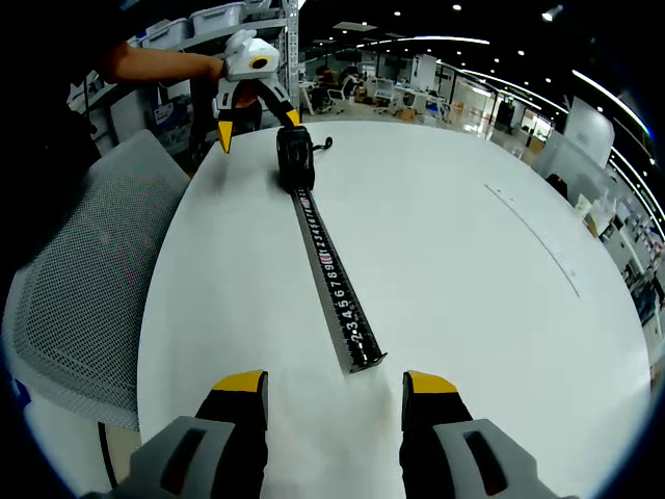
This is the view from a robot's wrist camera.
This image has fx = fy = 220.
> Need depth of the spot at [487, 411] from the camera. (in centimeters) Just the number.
11.8
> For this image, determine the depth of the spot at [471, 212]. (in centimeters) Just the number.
28.7
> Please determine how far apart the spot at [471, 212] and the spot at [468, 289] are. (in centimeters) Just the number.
15.8
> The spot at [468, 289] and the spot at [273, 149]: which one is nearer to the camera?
spot at [468, 289]
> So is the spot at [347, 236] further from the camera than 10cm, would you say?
Yes
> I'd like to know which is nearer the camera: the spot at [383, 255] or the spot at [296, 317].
spot at [296, 317]
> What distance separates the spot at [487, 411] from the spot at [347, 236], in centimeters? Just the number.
22.3
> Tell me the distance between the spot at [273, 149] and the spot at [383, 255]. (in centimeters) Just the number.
36.4
